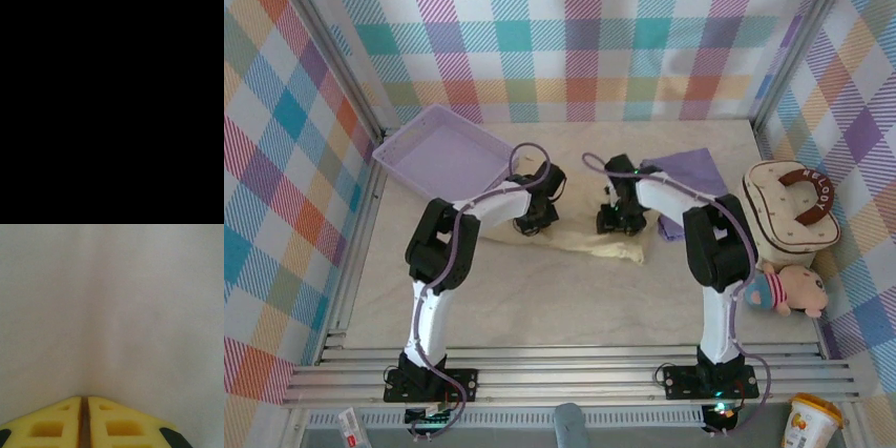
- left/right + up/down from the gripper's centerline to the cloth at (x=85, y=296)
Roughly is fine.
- Right by 0.00 m / up by 0.05 m
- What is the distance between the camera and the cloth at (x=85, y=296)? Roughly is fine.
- 0.09 m
